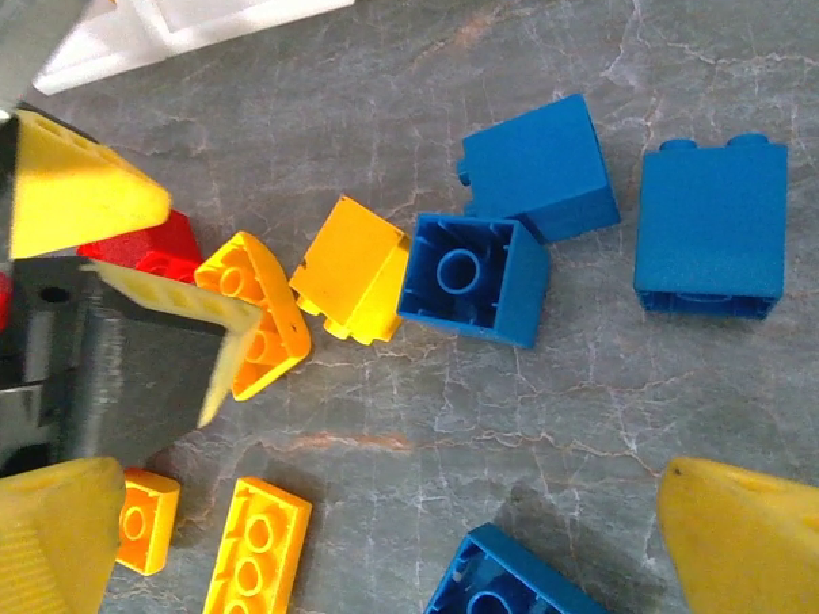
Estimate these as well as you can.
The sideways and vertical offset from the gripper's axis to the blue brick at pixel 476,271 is 0.024 m right and 0.011 m up.
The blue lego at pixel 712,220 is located 0.101 m from the end effector's fingertips.
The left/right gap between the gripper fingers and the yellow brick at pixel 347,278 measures 0.015 m left.
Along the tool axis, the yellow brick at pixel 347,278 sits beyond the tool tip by 0.095 m.
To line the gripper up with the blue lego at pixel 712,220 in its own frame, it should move 0.079 m right and 0.030 m up.
